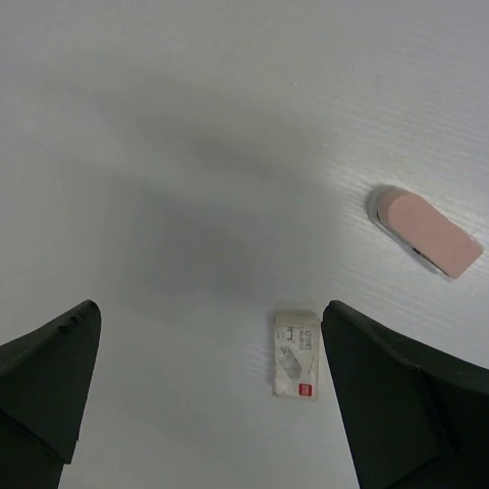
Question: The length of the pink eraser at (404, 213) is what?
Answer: 6.1 cm

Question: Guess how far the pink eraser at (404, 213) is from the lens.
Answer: 21.0 cm

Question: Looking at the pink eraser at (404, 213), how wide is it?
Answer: 2.2 cm

